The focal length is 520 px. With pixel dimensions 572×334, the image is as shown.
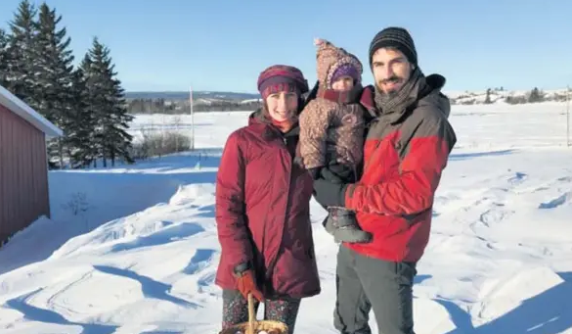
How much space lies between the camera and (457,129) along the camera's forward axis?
41228 millimetres

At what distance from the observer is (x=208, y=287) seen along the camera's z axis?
474cm

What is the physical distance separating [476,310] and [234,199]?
2.34 metres

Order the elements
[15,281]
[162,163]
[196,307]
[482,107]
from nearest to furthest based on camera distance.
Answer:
[196,307], [15,281], [162,163], [482,107]

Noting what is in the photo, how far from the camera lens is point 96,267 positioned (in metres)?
5.34

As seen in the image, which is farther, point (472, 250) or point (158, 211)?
point (158, 211)

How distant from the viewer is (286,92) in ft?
8.42

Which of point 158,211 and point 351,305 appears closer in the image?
point 351,305

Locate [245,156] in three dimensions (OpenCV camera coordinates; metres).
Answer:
(-0.19, -0.05, 2.52)

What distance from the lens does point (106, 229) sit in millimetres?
8477

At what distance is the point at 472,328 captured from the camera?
142 inches

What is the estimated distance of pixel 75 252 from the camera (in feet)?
22.7

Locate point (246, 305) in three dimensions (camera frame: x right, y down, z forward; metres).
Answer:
(-0.20, 0.69, 2.62)

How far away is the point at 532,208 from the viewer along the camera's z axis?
772 centimetres

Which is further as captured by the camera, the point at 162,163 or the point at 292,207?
the point at 162,163

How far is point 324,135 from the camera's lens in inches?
94.8

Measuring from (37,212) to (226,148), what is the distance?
11.1 meters

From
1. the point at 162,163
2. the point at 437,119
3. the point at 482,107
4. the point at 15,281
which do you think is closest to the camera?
the point at 437,119

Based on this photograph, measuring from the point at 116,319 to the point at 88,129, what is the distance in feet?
81.6

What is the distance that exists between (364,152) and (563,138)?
1249 inches

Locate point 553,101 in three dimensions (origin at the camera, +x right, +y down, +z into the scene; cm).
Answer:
(3602, -880, 7218)

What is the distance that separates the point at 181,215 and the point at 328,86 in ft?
21.5

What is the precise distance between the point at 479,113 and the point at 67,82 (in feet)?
153
